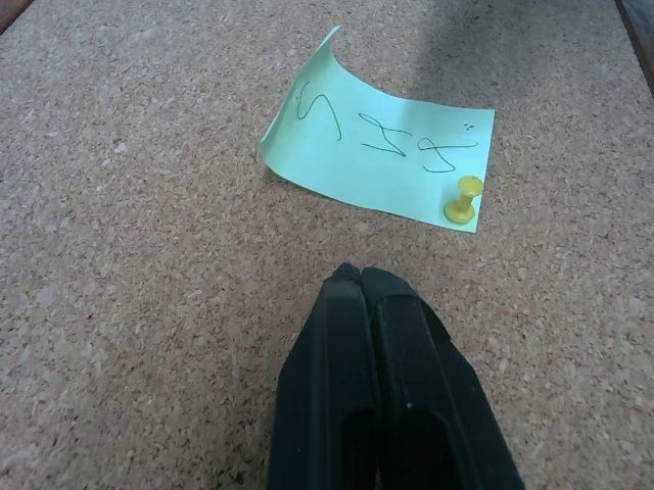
> Measure the straight-line distance from the surface at <581, 377> to the surface at <265, 391>. Measure in inches. Round it.
3
> Let me know the depth of the surface at <406, 29>. Measure in inches. Round it.
7
> Which lies at the greater depth: the surface at <205, 304> or the surface at <476, 104>?
surface at <476, 104>
> From this vantage point, how far off is the surface at <79, 448>? Measure in inches. Round it.
3
